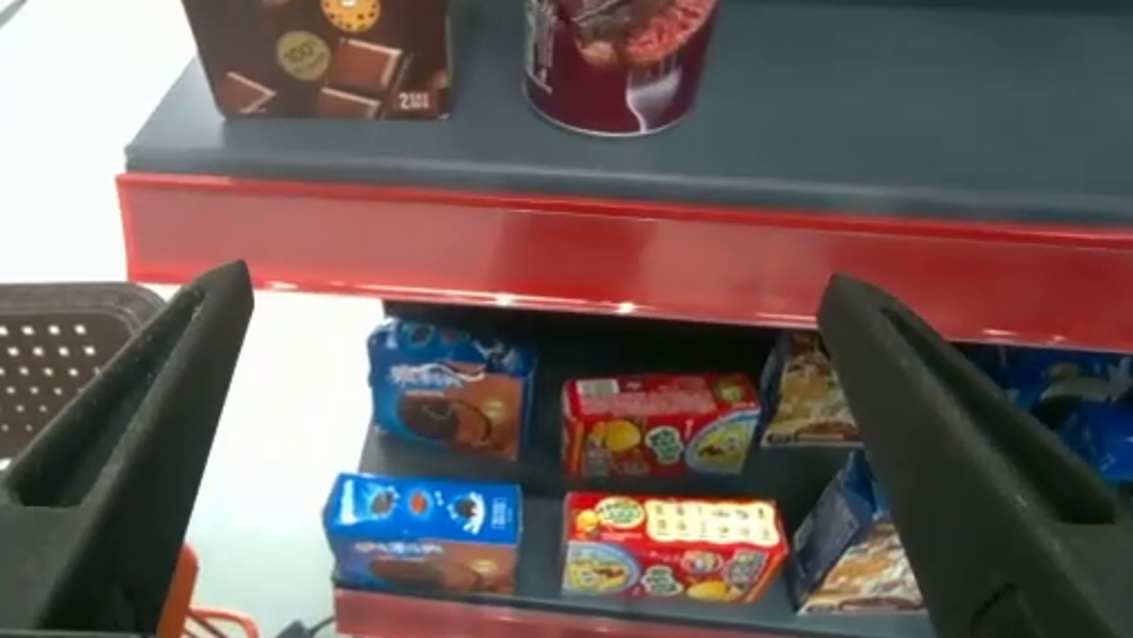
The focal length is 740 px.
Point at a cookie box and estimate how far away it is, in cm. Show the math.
Pixel: (659, 547)
Edge pixels: (568, 544), (786, 553)
Size in the image = sqrt((786 - 568)**2 + (553 - 544)**2) = 218 px
Actual size ~ 15.1 cm
Depth = focal length * actual size / size in the image = 740 * 15.1 / 218 = 51.3 cm
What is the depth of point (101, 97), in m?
1.84
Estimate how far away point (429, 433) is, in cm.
64.0
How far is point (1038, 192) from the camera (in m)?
0.25
